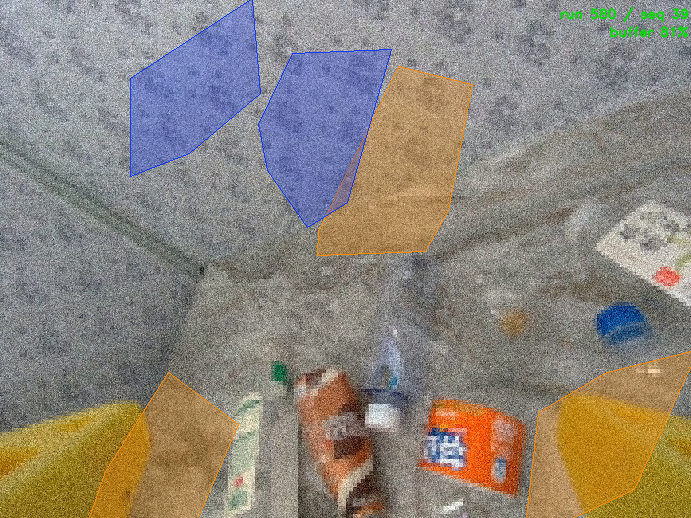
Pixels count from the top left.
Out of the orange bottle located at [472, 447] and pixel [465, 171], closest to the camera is the orange bottle located at [472, 447].
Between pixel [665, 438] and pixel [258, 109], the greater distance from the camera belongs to pixel [258, 109].
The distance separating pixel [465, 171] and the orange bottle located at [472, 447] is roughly 350 mm.
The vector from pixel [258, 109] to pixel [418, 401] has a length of 403 mm.
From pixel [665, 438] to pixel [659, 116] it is 453 mm.
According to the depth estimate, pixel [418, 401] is 395 mm from the camera.
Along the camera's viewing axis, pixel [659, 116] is 406 mm out.
